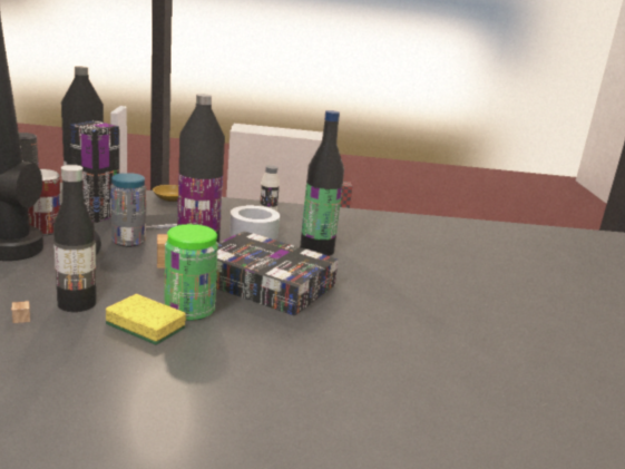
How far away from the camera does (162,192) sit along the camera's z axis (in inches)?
63.43

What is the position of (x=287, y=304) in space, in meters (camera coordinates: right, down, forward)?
(-0.042, 0.121, 1.088)

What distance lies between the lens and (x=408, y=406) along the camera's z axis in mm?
876

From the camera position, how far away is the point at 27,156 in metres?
1.501

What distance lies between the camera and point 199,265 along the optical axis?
1001mm

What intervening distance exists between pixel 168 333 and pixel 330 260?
346 mm

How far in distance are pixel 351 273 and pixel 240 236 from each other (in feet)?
0.772

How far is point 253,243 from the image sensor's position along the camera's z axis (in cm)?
122.8

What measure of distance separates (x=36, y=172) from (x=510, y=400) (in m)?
0.912

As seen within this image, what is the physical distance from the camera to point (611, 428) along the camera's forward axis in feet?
2.862

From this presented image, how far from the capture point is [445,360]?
1000 mm

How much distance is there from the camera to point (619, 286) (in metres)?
1.358

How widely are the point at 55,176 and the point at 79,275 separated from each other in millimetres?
357

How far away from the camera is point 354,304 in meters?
1.152

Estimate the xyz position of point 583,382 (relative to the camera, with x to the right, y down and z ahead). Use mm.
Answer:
(424, 232, 978)

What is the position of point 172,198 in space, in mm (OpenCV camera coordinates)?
(-341, -86, 1554)
